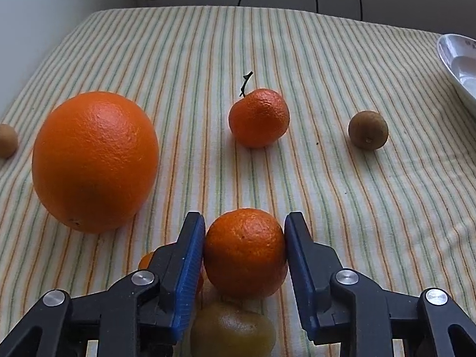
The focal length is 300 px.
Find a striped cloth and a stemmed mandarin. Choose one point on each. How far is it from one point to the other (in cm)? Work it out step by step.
Striped cloth: at (300, 53), depth ≈ 25.9 cm
Stemmed mandarin: at (258, 117), depth ≈ 16.8 cm
Offset across the image ≈ 7.9 cm
Depth offset = 25.9 − 16.8 = 9.1 cm
Straight-line distance = √(offset across the image² + depth offset²) = √(7.9² + 9.1²) = 12.1 cm
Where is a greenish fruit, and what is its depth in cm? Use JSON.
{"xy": [231, 340], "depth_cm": 9.1}
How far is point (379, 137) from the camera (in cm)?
17.7
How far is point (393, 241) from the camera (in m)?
0.14
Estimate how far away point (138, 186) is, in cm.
12.7
